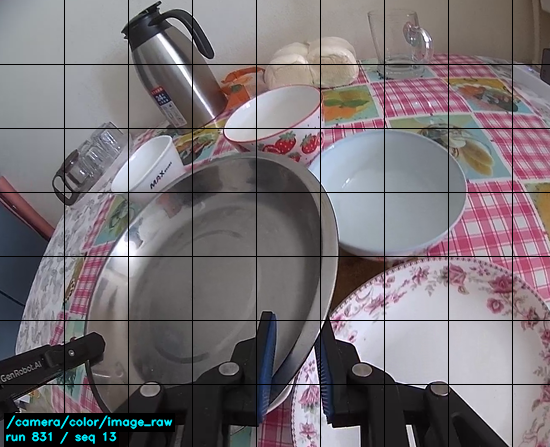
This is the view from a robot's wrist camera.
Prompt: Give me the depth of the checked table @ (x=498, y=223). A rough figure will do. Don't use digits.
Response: sixteen centimetres

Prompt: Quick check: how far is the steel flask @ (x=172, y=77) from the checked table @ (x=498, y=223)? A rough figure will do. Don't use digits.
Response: fifty-one centimetres

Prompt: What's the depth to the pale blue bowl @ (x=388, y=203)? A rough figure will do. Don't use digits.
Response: eighteen centimetres

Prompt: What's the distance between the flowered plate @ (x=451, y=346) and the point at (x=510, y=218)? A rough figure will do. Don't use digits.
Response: thirteen centimetres

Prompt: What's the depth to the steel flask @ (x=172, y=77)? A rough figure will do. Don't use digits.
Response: thirty-nine centimetres

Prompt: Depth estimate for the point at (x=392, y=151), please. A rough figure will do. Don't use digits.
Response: nineteen centimetres

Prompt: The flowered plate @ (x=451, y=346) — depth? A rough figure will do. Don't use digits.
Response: twelve centimetres

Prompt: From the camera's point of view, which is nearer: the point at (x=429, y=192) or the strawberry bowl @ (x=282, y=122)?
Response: the point at (x=429, y=192)

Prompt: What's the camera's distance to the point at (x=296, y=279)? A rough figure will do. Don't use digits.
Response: sixteen centimetres

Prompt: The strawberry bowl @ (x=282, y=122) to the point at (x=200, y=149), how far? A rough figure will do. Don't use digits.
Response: sixteen centimetres

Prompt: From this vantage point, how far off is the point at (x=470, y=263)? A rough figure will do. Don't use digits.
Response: thirteen centimetres

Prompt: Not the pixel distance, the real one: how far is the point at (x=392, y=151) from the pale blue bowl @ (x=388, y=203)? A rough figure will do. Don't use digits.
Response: five centimetres

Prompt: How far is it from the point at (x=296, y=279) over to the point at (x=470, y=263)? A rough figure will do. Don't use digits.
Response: eleven centimetres

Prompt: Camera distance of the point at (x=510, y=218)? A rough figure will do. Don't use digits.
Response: fifteen centimetres

